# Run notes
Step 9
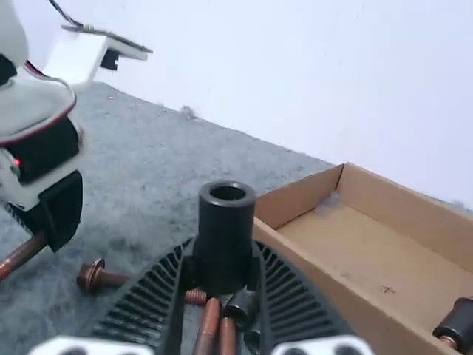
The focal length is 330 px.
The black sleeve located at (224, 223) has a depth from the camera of 105 mm.
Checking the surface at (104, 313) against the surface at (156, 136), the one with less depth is the surface at (104, 313).
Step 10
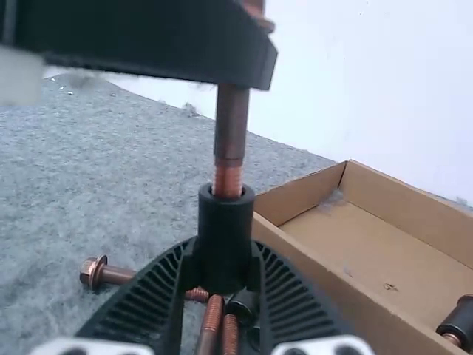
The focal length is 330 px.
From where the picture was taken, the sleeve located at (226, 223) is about 106 mm away.
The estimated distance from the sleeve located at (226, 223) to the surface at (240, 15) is 60 mm.
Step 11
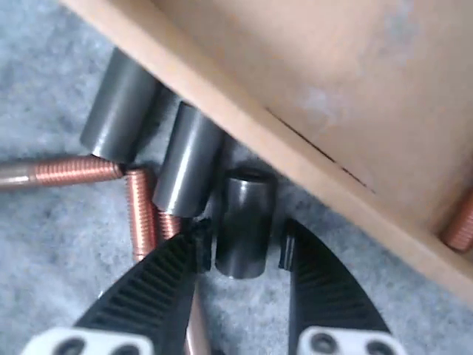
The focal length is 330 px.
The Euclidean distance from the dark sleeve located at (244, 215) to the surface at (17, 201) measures 85 mm.
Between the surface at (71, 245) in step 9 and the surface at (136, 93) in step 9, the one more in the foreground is the surface at (71, 245) in step 9.
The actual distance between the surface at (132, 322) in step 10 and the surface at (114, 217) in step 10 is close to 200 mm.
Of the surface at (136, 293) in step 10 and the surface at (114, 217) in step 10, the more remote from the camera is the surface at (114, 217) in step 10.
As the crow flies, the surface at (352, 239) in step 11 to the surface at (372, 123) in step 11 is 42 mm.
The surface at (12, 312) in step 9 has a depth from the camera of 178 mm.
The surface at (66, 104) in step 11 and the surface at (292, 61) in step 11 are 79 mm apart.
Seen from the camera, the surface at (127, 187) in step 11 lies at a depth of 115 mm.
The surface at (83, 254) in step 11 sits 127 mm from the camera.
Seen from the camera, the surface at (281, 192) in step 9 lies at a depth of 296 mm.
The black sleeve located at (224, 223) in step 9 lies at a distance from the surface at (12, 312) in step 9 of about 150 mm.
